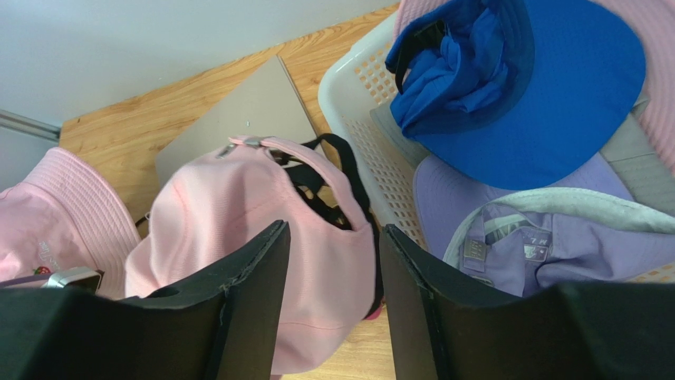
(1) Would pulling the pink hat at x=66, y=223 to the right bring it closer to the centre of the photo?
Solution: yes
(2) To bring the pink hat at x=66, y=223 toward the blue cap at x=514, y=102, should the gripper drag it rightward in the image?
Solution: yes
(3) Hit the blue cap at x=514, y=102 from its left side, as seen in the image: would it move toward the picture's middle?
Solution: no
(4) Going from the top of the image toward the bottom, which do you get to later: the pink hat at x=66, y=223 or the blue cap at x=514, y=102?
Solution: the pink hat
